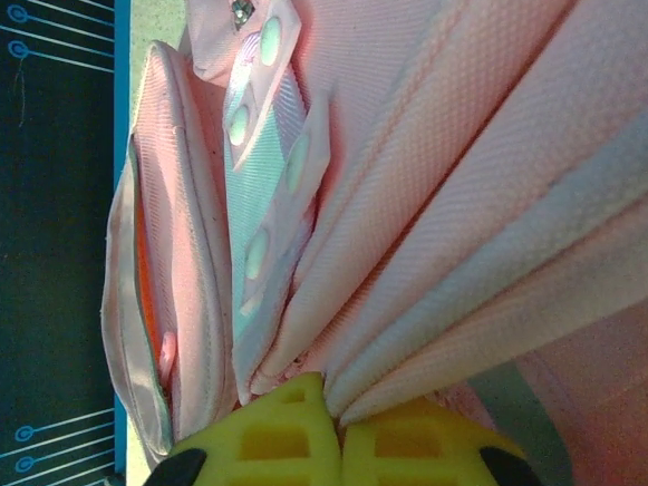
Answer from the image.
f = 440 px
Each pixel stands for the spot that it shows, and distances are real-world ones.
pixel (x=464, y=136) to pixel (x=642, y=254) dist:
2.9 centimetres
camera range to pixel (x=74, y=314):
53.4 centimetres
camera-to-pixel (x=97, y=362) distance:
55.7 centimetres
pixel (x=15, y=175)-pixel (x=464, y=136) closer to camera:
pixel (x=464, y=136)
